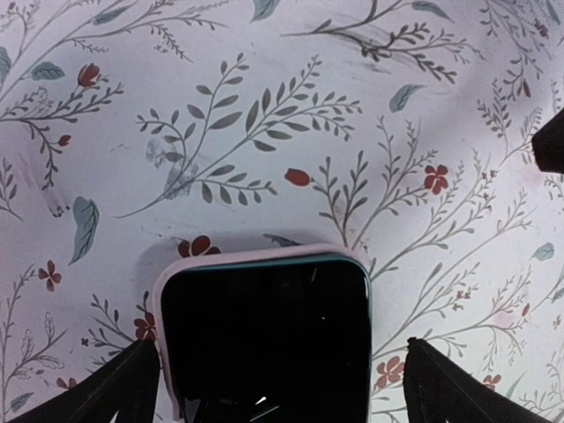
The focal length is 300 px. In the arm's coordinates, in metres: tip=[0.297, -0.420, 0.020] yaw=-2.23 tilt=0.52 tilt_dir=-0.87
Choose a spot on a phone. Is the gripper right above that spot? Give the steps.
Phone: pixel (265, 339)
Going straight down, the gripper lands at: (280, 359)
Error right in the image ≈ -0.005 m
Error up in the image ≈ 0.008 m
Image right, in the arm's axes = (cos(yaw), sin(yaw)) = (cos(-2.23), sin(-2.23)) = (-0.612, -0.790)
Image up, in the arm's axes = (-sin(yaw), cos(yaw)) = (0.790, -0.612)
Move = error right × image right + error up × image up = -0.005 × (-0.612, -0.790) + 0.008 × (0.790, -0.612) = (0.009, -0.001) m
Target = tip + move = (0.297, -0.420) + (0.009, -0.001) = (0.306, -0.421) m
Distance to move = √(0.009² + (-0.001)²) = 0.009 m
Lined up (within 0.02 m)? 0.009 < 0.02, so yes
